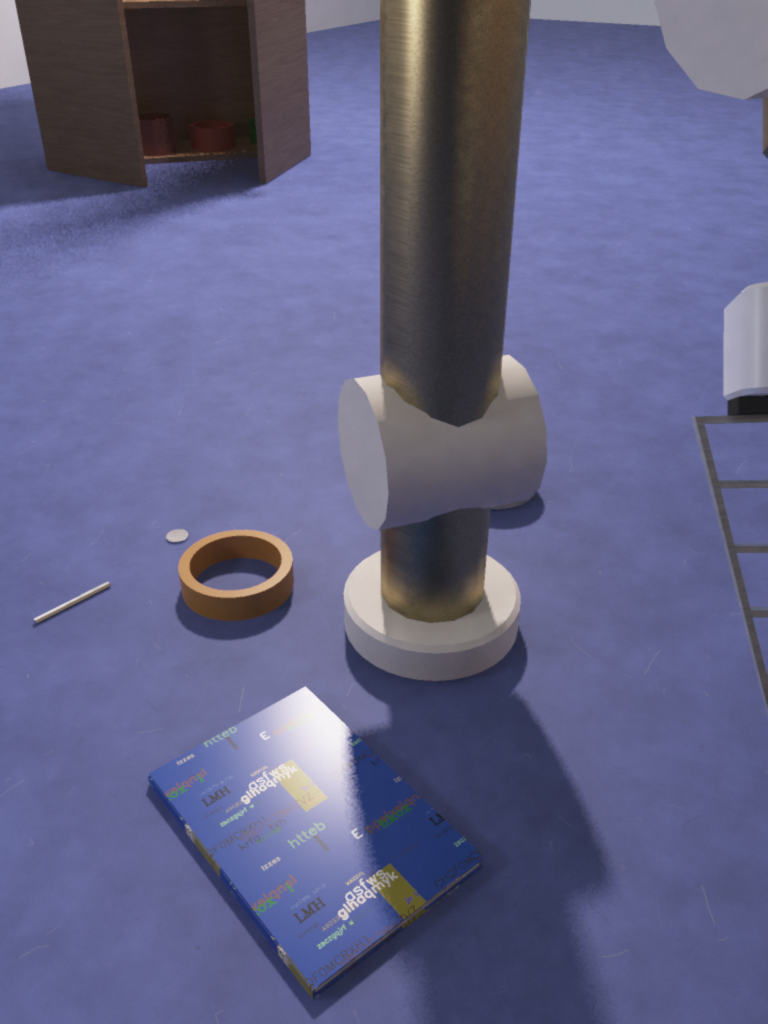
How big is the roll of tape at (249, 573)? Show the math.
True size ≈ 9.1 cm
Edges: (180, 582), (292, 568)
Apparent size = √((292 − 180)² + (582 − 568)²) = 113 px
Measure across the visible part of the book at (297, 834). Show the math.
True size ≈ 12.6 cm
Edges: (229, 887), (387, 765)
Apparent size = √((387 − 229)² + (887 − 765)²) = 200 px
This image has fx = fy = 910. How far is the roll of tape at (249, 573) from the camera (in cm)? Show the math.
Distance from the camera = focal length × true size ÷ apparent size = 910 × 9.1 ÷ 113 = 73.3 cm
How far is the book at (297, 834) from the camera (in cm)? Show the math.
Distance from the camera = focal length × true size ÷ apparent size = 910 × 12.6 ÷ 200 = 57.3 cm
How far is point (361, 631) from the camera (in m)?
0.676
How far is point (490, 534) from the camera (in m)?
0.830
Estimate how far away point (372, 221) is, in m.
1.652
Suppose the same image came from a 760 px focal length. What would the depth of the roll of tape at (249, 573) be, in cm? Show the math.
Distance from the camera = focal length × true size ÷ apparent size = 760 × 9.1 ÷ 113 = 61.2 cm
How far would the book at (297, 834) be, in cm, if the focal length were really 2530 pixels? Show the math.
Distance from the camera = focal length × true size ÷ apparent size = 2530 × 12.6 ÷ 200 = 159.4 cm
